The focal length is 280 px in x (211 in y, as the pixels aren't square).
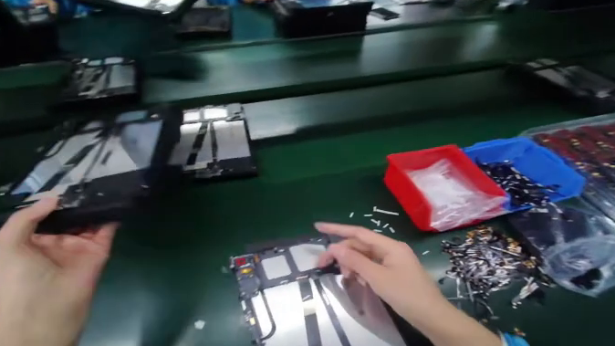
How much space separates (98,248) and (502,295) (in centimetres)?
44.1

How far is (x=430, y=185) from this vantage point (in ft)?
1.372

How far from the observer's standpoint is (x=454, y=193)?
0.396 meters

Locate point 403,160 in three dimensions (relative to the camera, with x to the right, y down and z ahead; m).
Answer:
(0.130, -0.020, 0.398)

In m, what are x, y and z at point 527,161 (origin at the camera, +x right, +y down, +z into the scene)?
(0.333, -0.021, 0.449)

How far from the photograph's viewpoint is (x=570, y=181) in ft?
1.314

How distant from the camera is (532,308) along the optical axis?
0.310m

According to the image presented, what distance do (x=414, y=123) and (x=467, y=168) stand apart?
18.8 cm

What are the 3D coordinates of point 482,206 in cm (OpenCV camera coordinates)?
(21.2, 5.4, 34.7)

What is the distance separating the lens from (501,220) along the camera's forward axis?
0.397 m

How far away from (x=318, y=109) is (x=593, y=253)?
52.3 centimetres

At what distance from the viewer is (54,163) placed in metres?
0.286

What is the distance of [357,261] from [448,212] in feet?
0.584

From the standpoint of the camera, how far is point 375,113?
23.54 inches

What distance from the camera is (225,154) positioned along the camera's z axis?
47.5cm

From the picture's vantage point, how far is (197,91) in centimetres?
74.8

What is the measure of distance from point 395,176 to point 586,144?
346 mm
